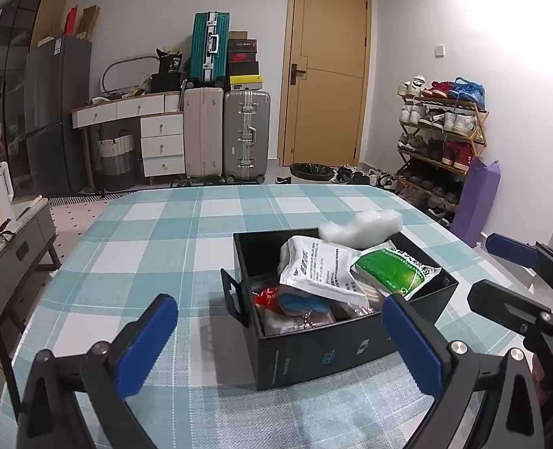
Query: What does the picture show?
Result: A black box filled with packets sits on a checked tablecloth between gripper jaws, with suitcases, a door and a shoe rack in the room behind.
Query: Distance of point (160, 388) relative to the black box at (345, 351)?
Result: ~0.5ft.
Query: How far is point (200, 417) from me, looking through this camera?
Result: ~0.4ft.
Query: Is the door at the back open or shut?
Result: The door at the back is shut.
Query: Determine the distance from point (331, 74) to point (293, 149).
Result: ~2.9ft.
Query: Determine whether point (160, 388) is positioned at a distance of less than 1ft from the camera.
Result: Yes.
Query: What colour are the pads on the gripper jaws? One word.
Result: Blue
